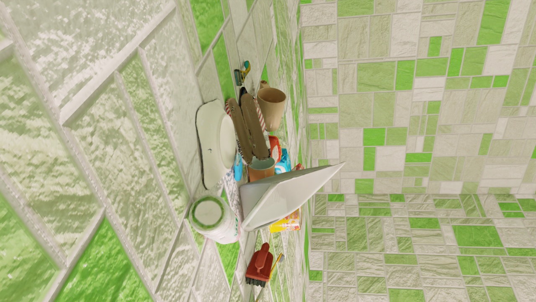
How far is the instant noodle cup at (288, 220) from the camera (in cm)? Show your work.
Edge pixels: (270, 231), (301, 212)
Actual size across the line of sight ~ 13.3 cm
Apparent size = sqrt((301 - 270)**2 + (231 - 212)**2) = 36 px
Focal length ~ 380 px
Distance from the camera = focal length * actual size / apparent size = 380 * 13.3 / 36 = 140.4 cm
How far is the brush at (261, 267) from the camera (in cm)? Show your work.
Edge pixels: (266, 242), (255, 285)
Actual size across the line of sight ~ 12.4 cm
Apparent size = sqrt((266 - 255)**2 + (285 - 242)**2) = 44 px
Distance from the camera = focal length * actual size / apparent size = 380 * 12.4 / 44 = 107.1 cm
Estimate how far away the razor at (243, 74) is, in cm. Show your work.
Edge pixels: (248, 61), (236, 85)
Actual size across the line of sight ~ 7.1 cm
Apparent size = sqrt((248 - 236)**2 + (85 - 61)**2) = 27 px
Distance from the camera = focal length * actual size / apparent size = 380 * 7.1 / 27 = 99.9 cm
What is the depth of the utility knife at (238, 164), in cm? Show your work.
Edge pixels: (238, 152), (237, 181)
Actual size across the line of sight ~ 6.3 cm
Apparent size = sqrt((238 - 237)**2 + (181 - 152)**2) = 29 px
Distance from the camera = focal length * actual size / apparent size = 380 * 6.3 / 29 = 82.6 cm
